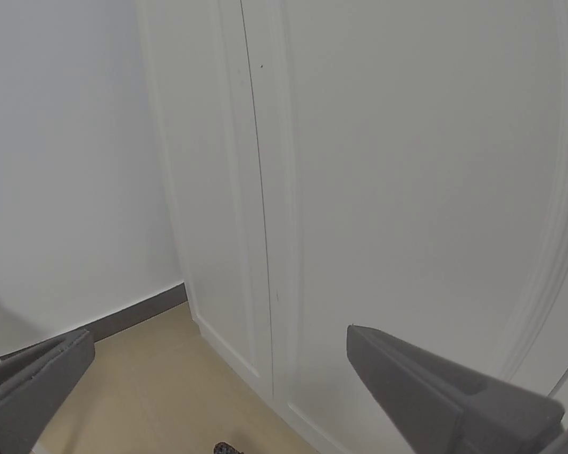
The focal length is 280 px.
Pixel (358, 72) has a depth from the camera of 23.6 cm.
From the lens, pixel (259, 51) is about 30.0 cm away.
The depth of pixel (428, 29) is 17.9 cm.
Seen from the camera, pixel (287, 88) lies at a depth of 29.6 cm.
